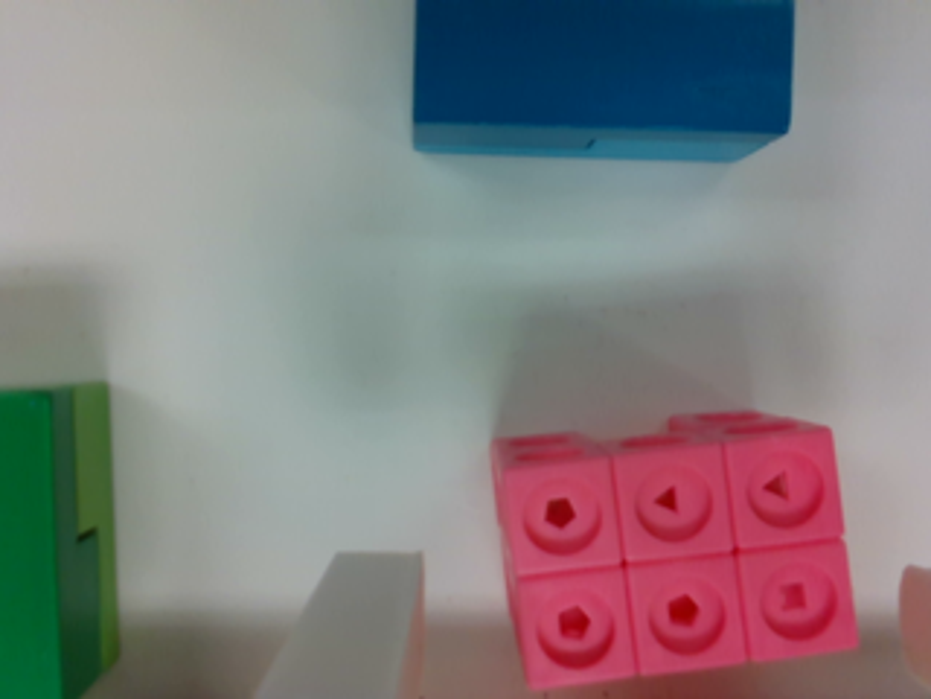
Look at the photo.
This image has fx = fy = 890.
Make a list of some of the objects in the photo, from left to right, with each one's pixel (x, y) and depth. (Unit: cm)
green block: [59, 618], 16.4 cm
pink cube block: [557, 502], 16.2 cm
pink cube block: [571, 627], 16.3 cm
blue block: [644, 80], 16.6 cm
pink cube block: [670, 487], 16.0 cm
pink cube block: [688, 615], 16.2 cm
pink cube block: [702, 423], 18.0 cm
pink cube block: [784, 473], 16.0 cm
pink cube block: [798, 601], 16.2 cm

